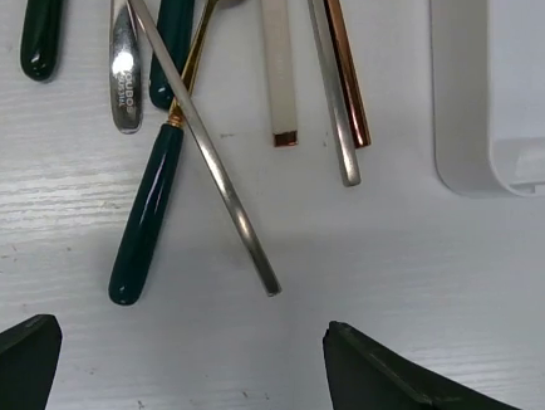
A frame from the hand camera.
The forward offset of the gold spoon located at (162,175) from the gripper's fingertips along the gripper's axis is 86 millimeters.
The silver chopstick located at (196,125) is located 105 millimeters from the end effector's fingertips.
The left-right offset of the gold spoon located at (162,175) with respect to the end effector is 14 millimeters to the left.
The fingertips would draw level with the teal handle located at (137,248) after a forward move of 65 millimeters.
